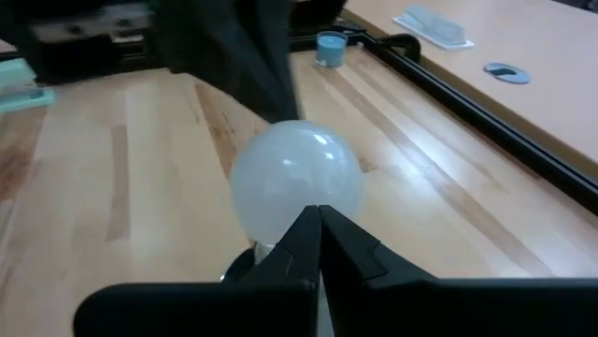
Q: Of the two, the blue cup located at (331,47) and point (489,162), which one is farther back?
A: blue cup located at (331,47)
Q: Would point (422,60) be farther from the viewpoint than point (304,199)? (Y/N)
A: Y.
Q: How far is point (382,257) from me, looking through this camera (centimetres)?
A: 6.8
Q: Compare point (455,107) with point (292,131): which one is closer to the camera?
A: point (292,131)
Q: I want to know how far point (270,19) is from the camera. (Unit: centimetres)
A: 15.0
Q: Tell me how far it is between point (270,19) and the blue cup located at (331,47). (Unit: centimetres)
A: 37.2
